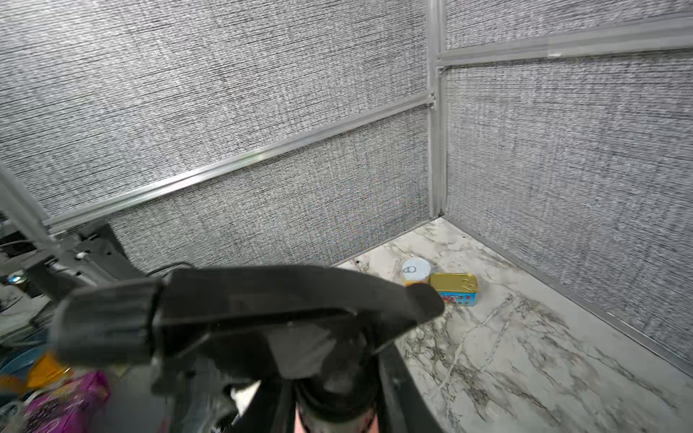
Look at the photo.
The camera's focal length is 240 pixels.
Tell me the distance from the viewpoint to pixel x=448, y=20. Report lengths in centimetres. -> 61.6 cm.
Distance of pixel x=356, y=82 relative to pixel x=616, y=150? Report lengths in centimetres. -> 53.0 cm.
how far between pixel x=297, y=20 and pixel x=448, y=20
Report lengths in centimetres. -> 38.4 cm.
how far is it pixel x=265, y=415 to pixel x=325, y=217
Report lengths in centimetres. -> 70.6 cm.
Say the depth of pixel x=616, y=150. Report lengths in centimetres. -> 41.0 cm.
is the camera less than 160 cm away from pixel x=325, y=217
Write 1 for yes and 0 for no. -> 1
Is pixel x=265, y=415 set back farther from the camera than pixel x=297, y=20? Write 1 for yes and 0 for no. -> 0
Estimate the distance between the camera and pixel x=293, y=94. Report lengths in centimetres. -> 59.8 cm.
